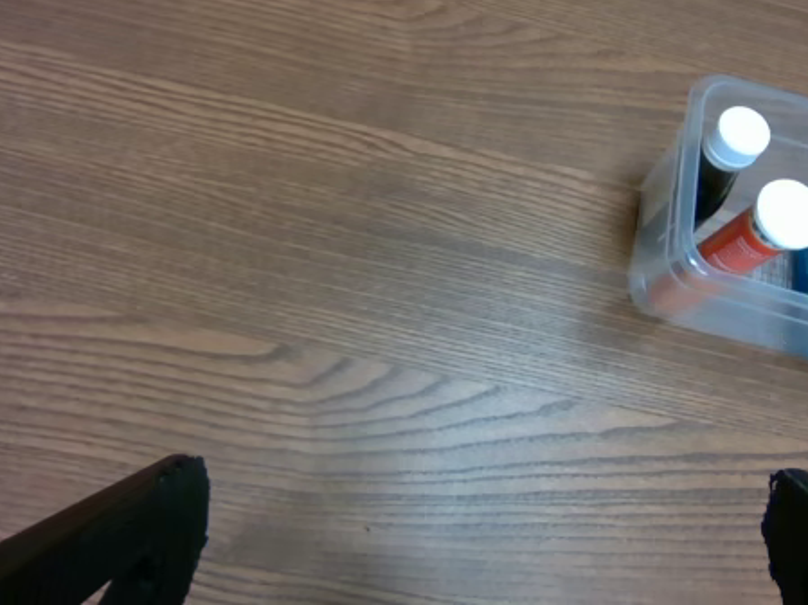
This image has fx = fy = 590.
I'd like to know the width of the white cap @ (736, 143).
2.7 centimeters
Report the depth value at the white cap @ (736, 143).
30.7 centimeters
